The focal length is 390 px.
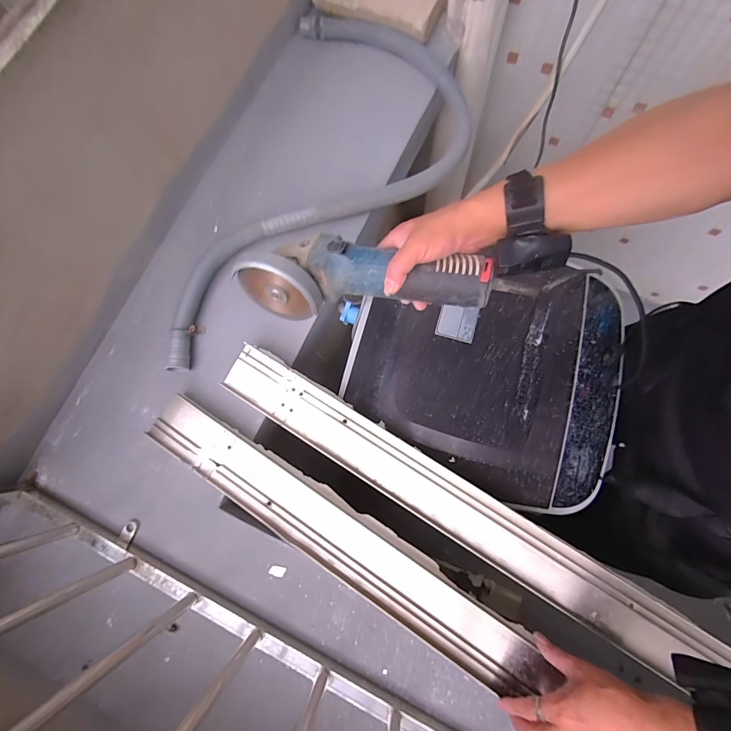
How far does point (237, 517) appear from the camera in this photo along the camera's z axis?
0.57 meters

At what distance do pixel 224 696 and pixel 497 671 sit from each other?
37.7cm

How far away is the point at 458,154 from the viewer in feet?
2.27

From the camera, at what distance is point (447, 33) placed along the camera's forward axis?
0.80m

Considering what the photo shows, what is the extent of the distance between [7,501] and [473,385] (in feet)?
2.36

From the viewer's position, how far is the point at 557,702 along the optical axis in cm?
40.6

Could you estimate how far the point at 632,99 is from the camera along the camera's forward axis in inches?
33.14

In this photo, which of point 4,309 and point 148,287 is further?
point 148,287

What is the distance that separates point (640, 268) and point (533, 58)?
28.55 inches

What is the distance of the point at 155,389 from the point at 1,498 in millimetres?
257

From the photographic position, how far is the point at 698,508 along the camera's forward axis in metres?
0.34

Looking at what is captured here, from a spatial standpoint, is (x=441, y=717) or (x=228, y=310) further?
(x=228, y=310)

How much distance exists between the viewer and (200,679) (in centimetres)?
49.7

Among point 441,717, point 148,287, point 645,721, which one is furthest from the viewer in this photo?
point 148,287

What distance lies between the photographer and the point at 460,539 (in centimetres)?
51.6

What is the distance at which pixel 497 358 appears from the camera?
0.60 meters

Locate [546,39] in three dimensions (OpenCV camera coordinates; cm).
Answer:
(37.8, -67.3, 83.7)

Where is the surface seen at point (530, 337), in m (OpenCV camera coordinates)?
(0.282, -0.045, 0.651)

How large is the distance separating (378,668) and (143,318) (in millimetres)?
659

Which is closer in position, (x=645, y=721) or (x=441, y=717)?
(x=645, y=721)

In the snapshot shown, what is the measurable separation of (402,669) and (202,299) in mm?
632

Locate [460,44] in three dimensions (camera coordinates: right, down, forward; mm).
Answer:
(187, -618, 784)

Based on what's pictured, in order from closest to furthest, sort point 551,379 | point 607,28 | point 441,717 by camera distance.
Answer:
point 441,717 < point 551,379 < point 607,28
